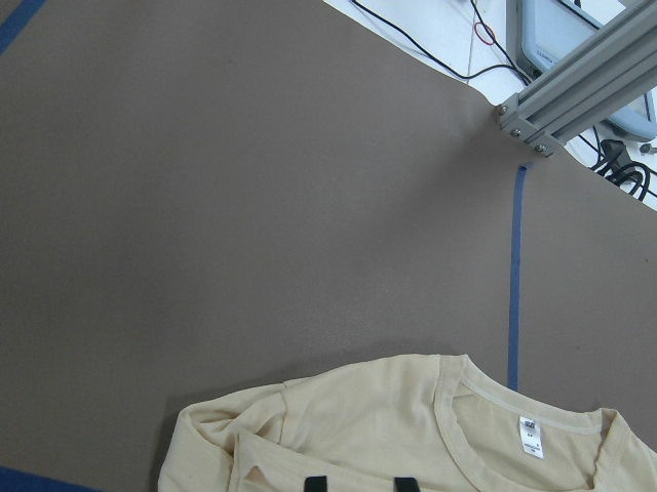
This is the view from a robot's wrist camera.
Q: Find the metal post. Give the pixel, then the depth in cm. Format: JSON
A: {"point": [575, 87], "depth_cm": 40.8}
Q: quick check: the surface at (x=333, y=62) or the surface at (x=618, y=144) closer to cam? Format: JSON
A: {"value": "surface at (x=333, y=62)"}
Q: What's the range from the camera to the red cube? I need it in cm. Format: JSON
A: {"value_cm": null}
